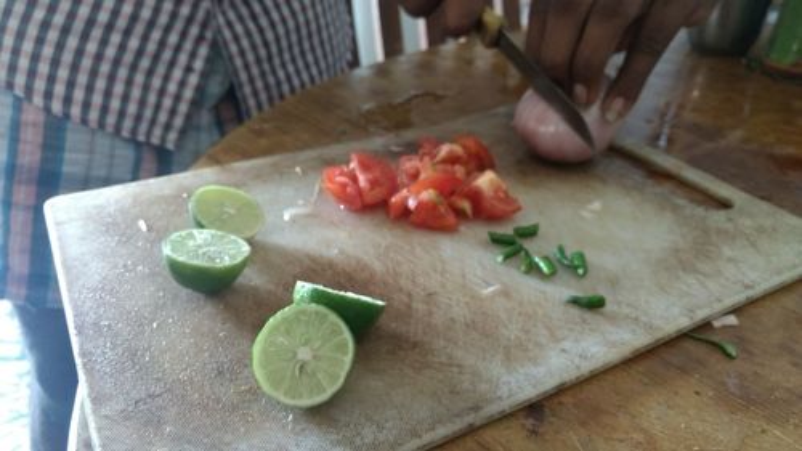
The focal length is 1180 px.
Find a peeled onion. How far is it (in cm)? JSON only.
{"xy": [558, 130], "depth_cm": 69.5}
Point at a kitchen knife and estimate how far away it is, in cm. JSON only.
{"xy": [533, 74], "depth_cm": 68.5}
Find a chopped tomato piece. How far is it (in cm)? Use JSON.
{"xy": [490, 196], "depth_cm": 65.2}
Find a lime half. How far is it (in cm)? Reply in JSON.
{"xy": [302, 355], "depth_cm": 52.1}
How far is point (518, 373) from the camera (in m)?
0.539
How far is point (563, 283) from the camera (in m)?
0.600
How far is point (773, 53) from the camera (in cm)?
84.5
